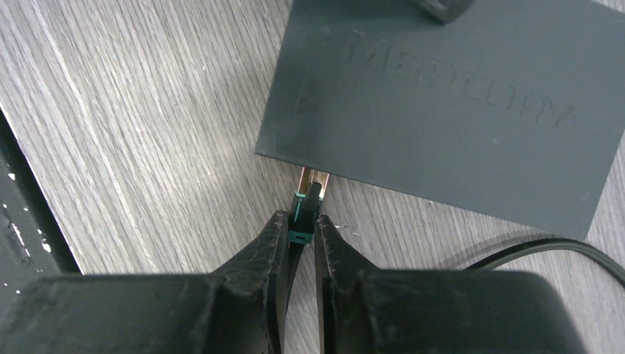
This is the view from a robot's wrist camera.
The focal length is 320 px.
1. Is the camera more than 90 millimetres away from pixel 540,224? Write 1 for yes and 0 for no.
1
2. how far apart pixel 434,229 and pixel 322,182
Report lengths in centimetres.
6.7 centimetres
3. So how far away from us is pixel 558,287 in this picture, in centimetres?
17.9 centimetres
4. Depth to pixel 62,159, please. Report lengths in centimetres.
13.4 centimetres
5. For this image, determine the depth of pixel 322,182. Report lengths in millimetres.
142 millimetres
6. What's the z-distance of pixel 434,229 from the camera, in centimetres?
16.3 centimetres
